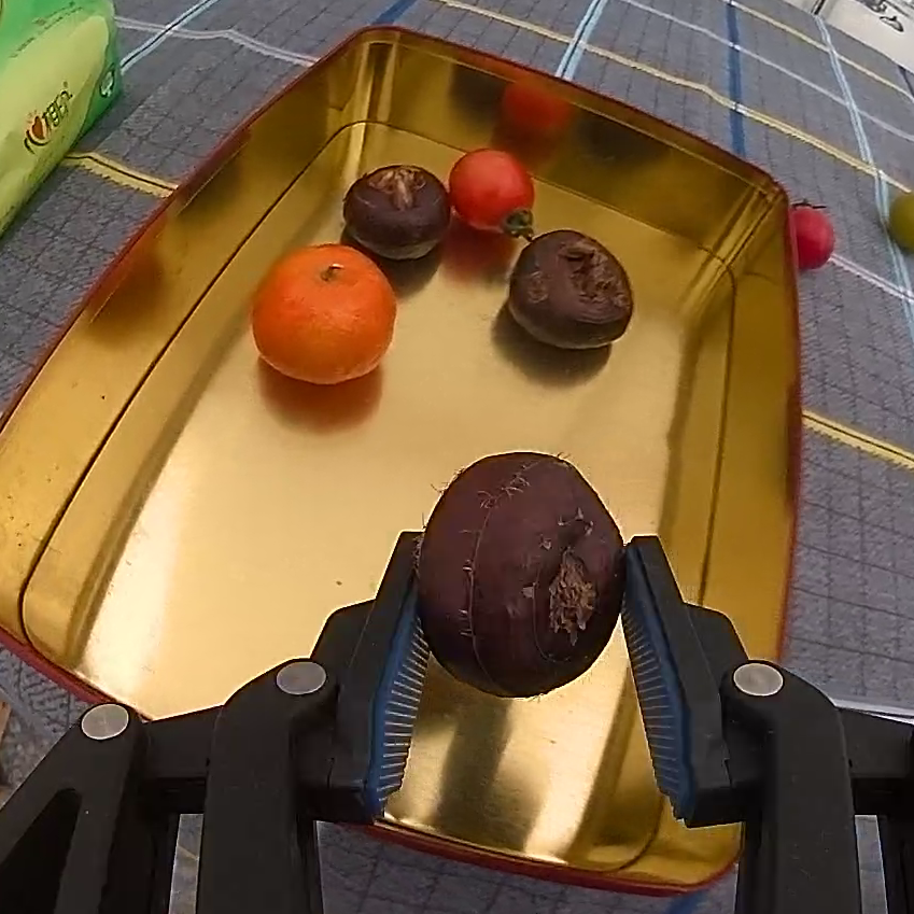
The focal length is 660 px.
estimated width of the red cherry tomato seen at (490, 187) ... 3 cm
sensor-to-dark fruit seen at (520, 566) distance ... 9 cm
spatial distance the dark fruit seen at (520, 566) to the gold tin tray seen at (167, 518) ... 11 cm
